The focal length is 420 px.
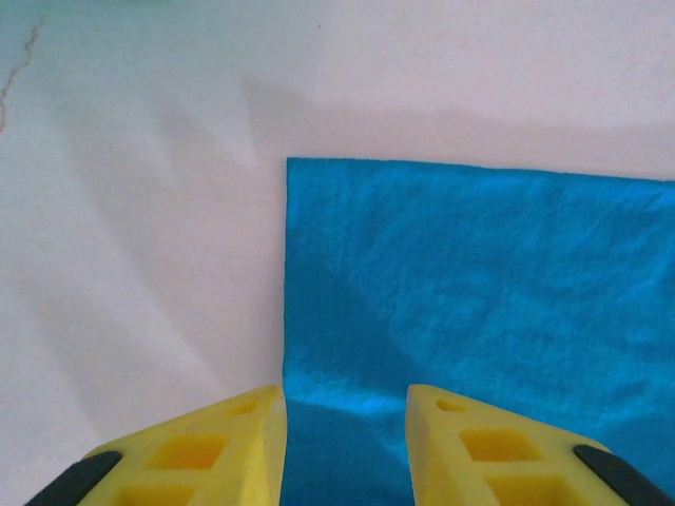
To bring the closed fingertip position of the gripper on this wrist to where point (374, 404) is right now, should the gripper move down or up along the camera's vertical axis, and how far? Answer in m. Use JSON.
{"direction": "down", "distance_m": 0.025}

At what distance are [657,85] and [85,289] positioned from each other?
0.778 feet

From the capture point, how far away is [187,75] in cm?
15.9

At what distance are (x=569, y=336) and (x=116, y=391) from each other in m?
0.18

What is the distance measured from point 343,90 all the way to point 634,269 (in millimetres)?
133

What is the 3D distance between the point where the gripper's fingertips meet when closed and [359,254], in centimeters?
7.6

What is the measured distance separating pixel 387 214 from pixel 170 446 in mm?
113

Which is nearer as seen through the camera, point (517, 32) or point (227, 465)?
point (227, 465)

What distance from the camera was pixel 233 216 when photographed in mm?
162

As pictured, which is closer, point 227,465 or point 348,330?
point 227,465

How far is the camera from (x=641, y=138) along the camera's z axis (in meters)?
0.16

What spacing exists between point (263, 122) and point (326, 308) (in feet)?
0.25

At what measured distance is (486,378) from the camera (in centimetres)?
16.3

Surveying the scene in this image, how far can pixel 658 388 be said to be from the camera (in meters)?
0.16

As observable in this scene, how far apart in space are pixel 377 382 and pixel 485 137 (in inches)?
4.11

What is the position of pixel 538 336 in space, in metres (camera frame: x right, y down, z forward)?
(0.079, 0.033, 0.162)

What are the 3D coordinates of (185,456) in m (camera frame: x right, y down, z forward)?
(-0.027, 0.036, 0.073)

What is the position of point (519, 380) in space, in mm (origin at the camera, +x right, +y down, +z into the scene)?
(72, 50, 163)

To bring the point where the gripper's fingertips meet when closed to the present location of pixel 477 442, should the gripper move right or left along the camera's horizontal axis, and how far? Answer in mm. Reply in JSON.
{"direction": "right", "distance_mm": 23}

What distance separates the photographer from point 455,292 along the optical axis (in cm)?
16.1

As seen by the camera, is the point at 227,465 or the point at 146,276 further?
the point at 146,276

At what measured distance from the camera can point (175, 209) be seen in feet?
0.53

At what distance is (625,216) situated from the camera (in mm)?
159

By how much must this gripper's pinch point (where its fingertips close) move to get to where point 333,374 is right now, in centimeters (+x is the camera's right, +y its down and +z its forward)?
(-0.3, 1.4, 7.1)

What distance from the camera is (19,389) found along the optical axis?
0.549 ft
